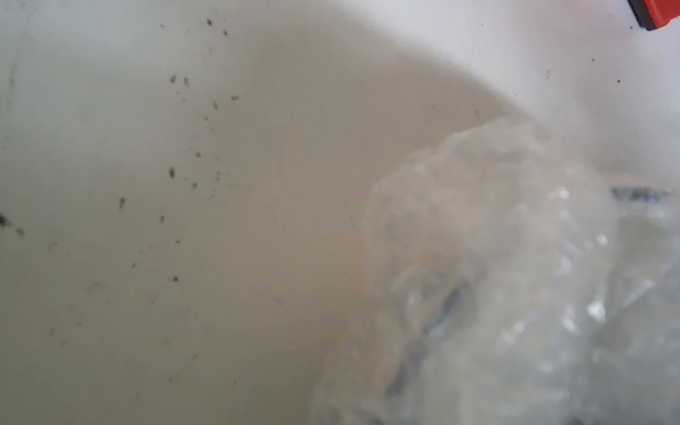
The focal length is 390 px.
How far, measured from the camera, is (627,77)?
0.677 ft

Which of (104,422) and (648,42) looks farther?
(648,42)

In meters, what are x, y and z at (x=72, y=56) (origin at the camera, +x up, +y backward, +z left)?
(0.030, -0.083, 0.054)

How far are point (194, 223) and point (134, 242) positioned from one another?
0.043 ft

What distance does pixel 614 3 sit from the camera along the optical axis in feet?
0.648

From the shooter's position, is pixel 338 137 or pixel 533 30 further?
pixel 533 30

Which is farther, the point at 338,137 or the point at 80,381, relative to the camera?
the point at 338,137

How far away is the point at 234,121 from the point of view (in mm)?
99

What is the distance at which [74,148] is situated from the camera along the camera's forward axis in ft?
0.274

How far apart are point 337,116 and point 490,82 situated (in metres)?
0.069

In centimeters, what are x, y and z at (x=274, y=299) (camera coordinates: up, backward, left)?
(-2.2, -10.6, 1.7)

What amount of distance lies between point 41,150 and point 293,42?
0.061 m

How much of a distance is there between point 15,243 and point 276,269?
0.176ft

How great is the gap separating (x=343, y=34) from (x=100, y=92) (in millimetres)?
63

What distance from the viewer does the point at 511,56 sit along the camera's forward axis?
0.495 ft

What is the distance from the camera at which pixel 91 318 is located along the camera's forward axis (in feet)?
0.283

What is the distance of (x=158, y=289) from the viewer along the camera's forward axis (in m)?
0.092

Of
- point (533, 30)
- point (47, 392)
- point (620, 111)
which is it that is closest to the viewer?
point (47, 392)

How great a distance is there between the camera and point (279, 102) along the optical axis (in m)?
0.104

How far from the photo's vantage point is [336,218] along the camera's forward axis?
0.114 meters

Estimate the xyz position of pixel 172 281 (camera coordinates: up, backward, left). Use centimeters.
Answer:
(-1.5, -9.3, 3.8)

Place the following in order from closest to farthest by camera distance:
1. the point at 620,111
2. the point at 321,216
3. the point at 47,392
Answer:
the point at 47,392
the point at 321,216
the point at 620,111
